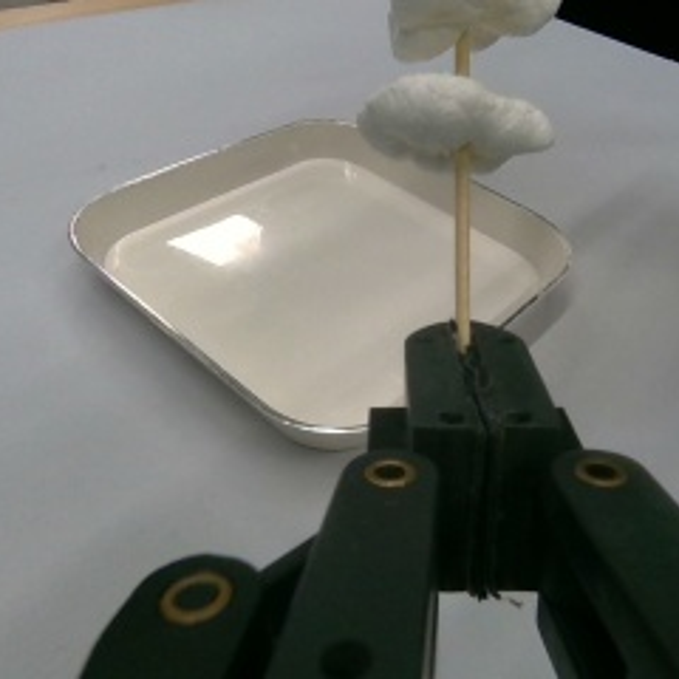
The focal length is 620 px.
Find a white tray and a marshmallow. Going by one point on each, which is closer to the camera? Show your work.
White tray: at (273, 247), depth ≈ 24.9 cm
Marshmallow: at (431, 114), depth ≈ 10.0 cm
Compare the depths: 10.0 < 24.9
Closer: marshmallow
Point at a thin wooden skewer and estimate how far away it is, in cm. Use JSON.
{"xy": [465, 38], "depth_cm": 11.9}
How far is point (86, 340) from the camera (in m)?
0.20
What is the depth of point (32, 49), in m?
0.36
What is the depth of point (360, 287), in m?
0.24
